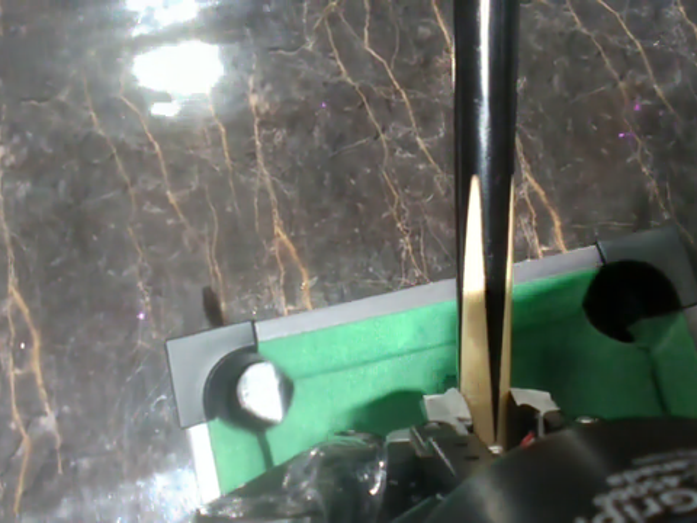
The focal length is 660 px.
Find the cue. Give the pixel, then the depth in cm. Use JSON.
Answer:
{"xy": [481, 218], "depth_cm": 15.2}

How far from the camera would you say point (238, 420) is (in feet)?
0.96

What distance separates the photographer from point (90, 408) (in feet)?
1.15

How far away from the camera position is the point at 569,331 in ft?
0.99

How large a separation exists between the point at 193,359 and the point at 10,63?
239 millimetres

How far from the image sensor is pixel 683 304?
28.7 centimetres

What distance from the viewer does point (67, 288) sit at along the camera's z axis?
36.7 centimetres

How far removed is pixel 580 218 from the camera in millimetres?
373

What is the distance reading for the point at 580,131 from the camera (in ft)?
1.27

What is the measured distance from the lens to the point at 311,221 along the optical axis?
0.37 metres

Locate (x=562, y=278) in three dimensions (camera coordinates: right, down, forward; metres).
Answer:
(0.096, 0.007, 0.290)

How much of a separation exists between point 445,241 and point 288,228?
8.9 centimetres

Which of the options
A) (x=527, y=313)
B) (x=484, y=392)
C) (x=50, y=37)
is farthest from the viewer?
(x=50, y=37)

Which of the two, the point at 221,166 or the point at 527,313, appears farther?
the point at 221,166

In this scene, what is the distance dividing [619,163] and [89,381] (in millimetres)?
321

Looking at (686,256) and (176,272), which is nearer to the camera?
(686,256)

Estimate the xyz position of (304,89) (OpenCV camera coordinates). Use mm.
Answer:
(-26, -102, 393)

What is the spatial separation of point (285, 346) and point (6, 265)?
186 millimetres
